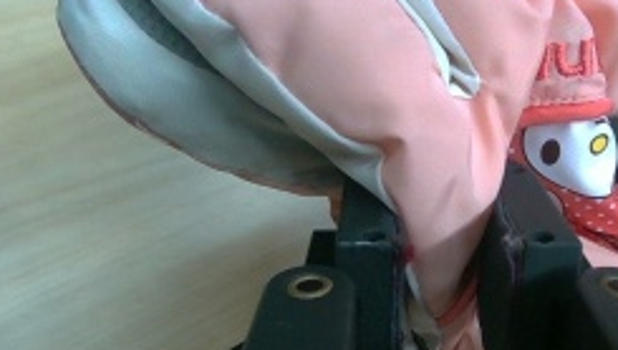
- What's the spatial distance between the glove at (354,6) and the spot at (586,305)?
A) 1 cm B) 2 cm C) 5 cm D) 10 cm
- C
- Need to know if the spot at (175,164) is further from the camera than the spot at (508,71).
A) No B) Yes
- B
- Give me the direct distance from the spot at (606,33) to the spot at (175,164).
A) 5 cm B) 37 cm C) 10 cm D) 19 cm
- D
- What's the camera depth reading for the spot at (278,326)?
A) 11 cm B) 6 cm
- B
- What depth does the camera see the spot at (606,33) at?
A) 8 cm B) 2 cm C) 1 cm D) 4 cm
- A
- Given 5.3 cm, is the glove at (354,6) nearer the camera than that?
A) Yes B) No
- B
